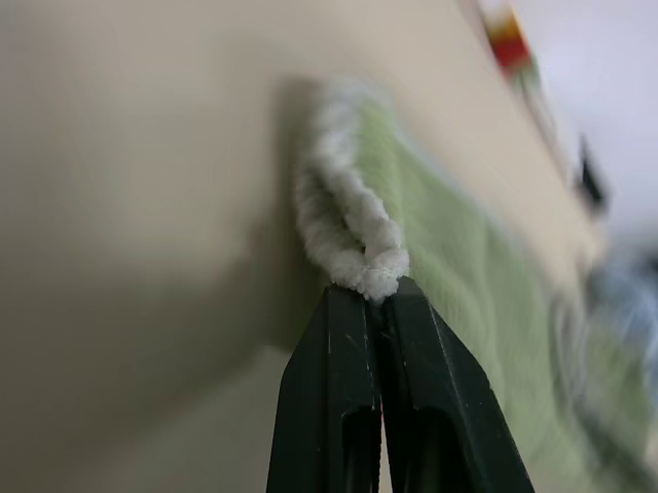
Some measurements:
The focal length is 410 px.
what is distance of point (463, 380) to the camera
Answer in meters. Around 0.064 meters.
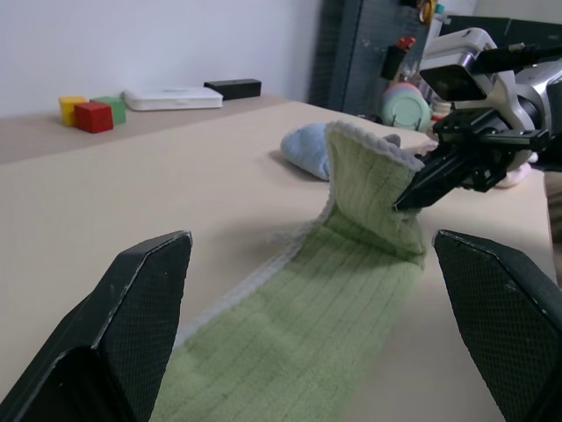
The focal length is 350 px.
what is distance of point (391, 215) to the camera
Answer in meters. Around 0.278 meters.
